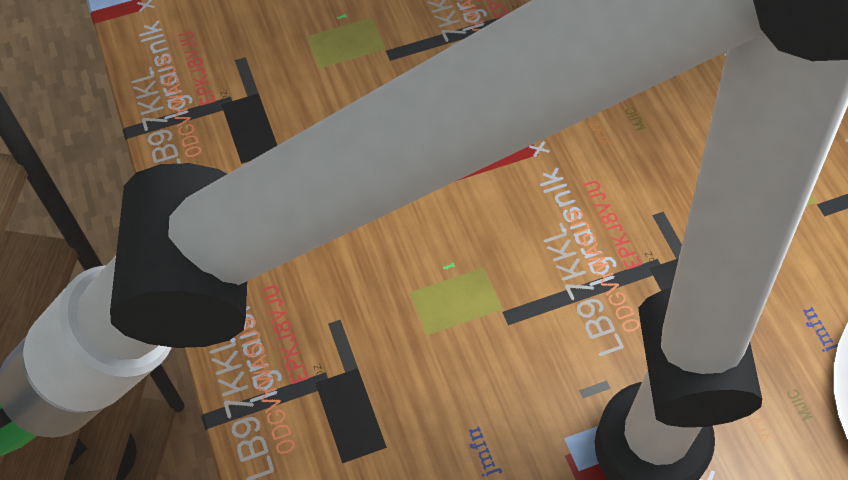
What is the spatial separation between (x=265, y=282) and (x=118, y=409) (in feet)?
2.339

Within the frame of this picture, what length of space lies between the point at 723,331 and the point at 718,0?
9.33 inches

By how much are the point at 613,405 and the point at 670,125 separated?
26.7 cm

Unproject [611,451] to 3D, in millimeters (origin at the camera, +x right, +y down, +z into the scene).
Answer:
(123, 139, 699)

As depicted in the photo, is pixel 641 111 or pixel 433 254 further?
pixel 641 111

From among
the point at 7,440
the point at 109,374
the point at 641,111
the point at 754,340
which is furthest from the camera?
the point at 641,111

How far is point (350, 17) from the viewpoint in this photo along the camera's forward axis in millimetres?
930

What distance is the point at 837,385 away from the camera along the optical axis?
74.0 cm

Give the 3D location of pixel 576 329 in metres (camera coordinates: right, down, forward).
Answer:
(0.112, 0.066, 0.780)

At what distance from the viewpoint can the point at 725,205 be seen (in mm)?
421

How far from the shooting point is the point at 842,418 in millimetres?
728

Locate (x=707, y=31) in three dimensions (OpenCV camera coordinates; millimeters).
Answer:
(85, -63, 320)

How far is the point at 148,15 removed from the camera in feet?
3.067

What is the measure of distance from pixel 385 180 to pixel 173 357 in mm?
1340

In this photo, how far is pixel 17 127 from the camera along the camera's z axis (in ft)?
3.227

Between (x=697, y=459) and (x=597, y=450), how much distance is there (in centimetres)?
6.7

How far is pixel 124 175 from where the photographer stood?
1826 mm

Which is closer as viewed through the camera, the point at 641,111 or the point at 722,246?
the point at 722,246

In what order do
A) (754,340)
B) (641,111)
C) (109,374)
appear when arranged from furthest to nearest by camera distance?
(641,111)
(754,340)
(109,374)

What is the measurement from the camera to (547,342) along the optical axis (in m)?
0.775

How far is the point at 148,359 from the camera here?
52.2cm

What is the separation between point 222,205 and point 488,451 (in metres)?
0.368

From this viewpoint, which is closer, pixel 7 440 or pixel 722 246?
pixel 722 246
